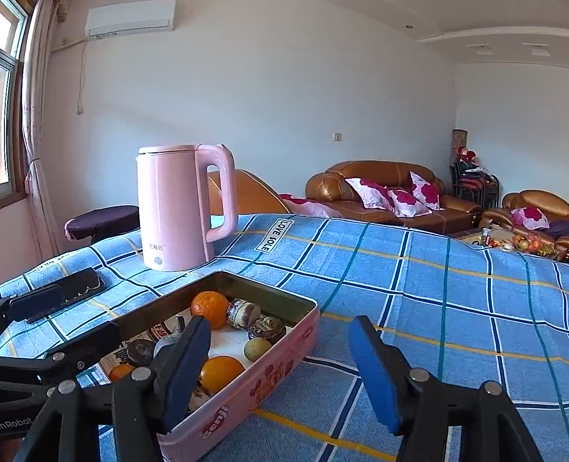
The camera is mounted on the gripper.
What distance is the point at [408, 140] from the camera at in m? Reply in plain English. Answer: The range from the camera to the point at [408, 140] is 3.22 meters.
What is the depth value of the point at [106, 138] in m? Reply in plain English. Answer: The point at [106, 138] has a depth from the camera of 1.82 meters.
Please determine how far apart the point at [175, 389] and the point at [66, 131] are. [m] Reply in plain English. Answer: Taking depth into account, the point at [175, 389] and the point at [66, 131] are 2.53 meters apart.
